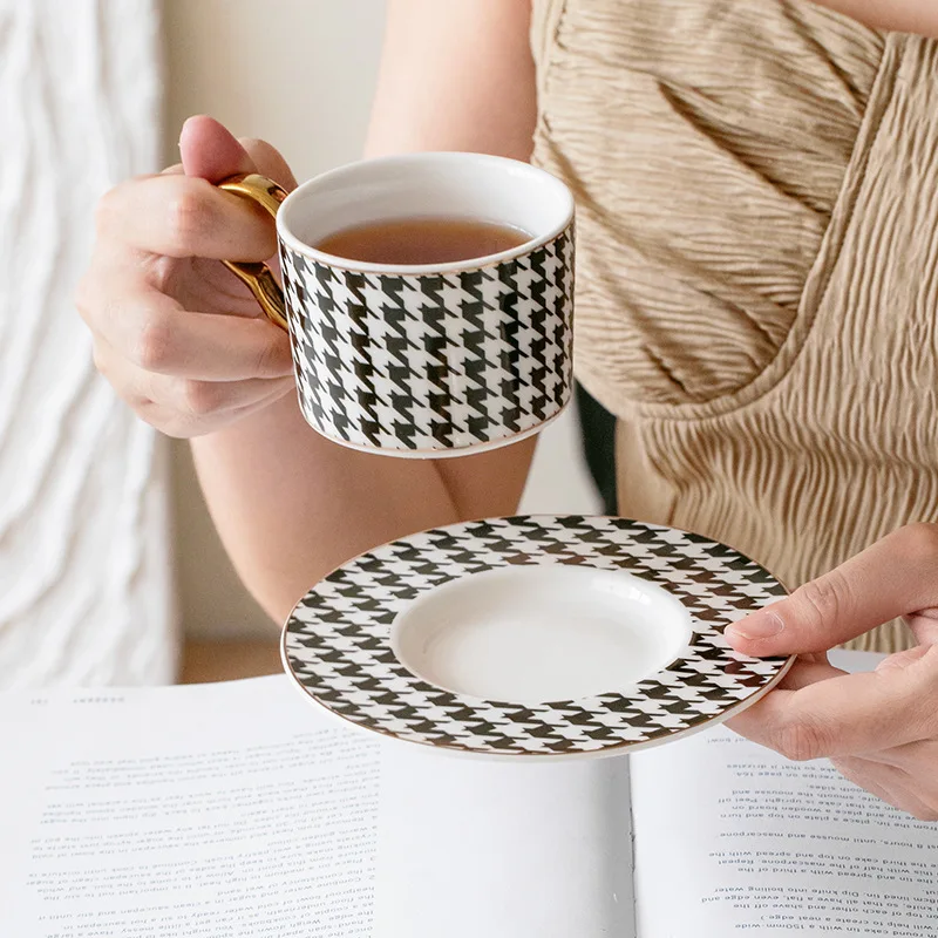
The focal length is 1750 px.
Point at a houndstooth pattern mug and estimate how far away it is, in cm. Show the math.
Location: (425, 314)
Endpoints: (221, 184), (569, 371)
Apparent size = √((569 - 221)² + (371 - 184)²) = 395 px
Actual size ≈ 11.0 cm
Distance from the camera = focal length · actual size / apparent size = 1750 · 11.0 / 395 = 48.7 cm
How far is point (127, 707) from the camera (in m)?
0.620
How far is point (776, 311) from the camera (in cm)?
64.9
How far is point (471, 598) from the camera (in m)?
0.571
